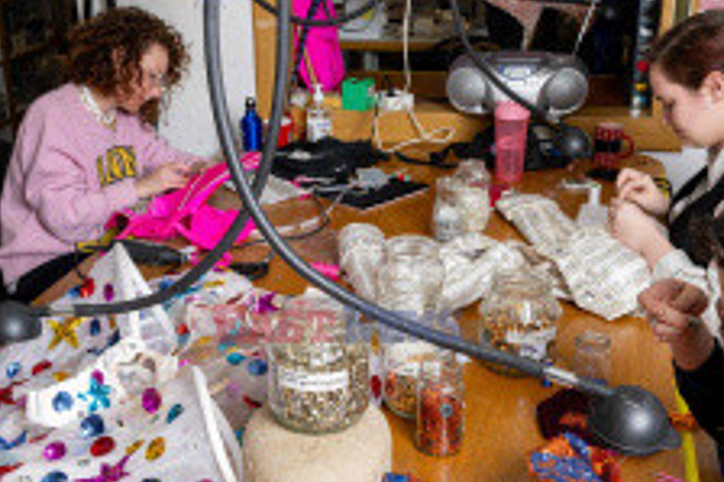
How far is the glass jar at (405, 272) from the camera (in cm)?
178.2
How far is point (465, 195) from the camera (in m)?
2.287
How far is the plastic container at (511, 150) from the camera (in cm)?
274.0
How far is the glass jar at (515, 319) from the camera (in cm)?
169.2
